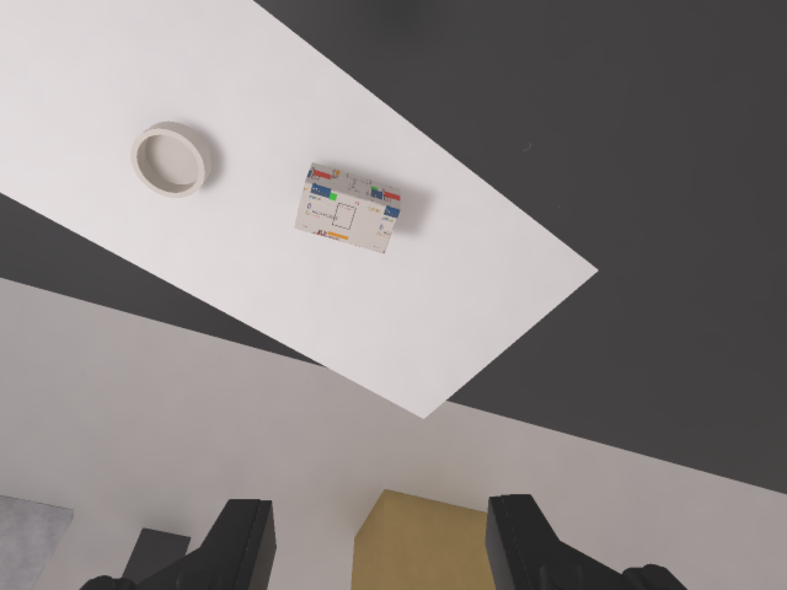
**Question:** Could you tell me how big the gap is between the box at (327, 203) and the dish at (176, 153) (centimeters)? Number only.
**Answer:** 7

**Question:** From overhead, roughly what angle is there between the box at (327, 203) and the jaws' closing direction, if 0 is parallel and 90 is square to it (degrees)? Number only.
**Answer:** 17

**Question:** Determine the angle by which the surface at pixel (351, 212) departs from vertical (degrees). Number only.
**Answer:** 90

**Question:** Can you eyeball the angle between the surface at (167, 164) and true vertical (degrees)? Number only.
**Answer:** 90

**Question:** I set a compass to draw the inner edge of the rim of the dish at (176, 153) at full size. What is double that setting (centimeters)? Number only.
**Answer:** 4

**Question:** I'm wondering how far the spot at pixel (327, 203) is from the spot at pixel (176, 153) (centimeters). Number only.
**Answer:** 12

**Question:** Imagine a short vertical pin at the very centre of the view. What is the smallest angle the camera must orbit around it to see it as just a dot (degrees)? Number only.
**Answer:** 35

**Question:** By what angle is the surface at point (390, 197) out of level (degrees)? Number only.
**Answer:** 90

